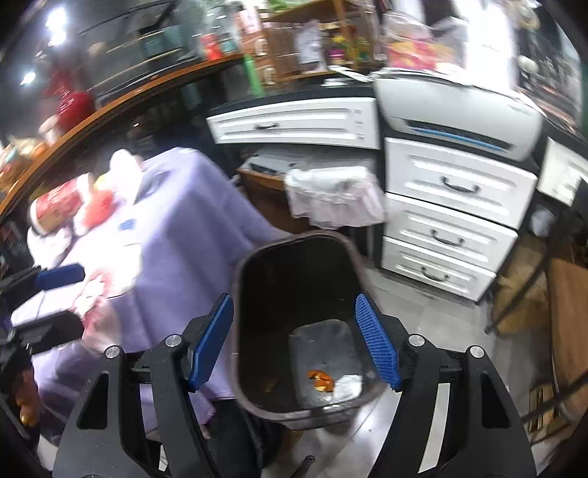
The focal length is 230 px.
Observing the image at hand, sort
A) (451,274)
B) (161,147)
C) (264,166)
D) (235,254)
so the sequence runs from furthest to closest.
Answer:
(161,147)
(264,166)
(451,274)
(235,254)

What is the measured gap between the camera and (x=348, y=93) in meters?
0.496

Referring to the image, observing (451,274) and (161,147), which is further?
(161,147)

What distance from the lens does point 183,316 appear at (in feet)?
0.718

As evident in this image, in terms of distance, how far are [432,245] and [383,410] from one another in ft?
1.821

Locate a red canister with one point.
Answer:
[55, 209]

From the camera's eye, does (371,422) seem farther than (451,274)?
No

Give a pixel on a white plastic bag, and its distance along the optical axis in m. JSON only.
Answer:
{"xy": [330, 198], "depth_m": 0.726}

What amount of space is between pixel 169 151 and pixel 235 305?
1.516 ft

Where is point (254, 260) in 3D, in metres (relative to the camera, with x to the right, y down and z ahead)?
(-0.073, 0.042, 0.407)

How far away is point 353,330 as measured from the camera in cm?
52.3

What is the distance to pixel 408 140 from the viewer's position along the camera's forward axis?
0.484 m

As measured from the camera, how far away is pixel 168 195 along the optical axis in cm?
28.2

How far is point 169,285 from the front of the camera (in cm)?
21.5

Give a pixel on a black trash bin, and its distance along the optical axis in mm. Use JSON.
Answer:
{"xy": [294, 279], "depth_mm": 467}

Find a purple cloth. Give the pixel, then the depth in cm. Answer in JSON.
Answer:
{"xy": [183, 205], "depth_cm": 27.1}

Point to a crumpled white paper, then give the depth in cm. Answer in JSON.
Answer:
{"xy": [349, 384], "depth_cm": 42.8}

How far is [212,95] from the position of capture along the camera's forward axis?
125.6 cm

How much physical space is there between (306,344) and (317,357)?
0.049 metres

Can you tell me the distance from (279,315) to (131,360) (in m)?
0.484

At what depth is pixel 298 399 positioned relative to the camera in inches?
17.09

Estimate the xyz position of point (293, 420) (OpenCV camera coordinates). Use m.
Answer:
(-0.001, 0.200, 0.188)
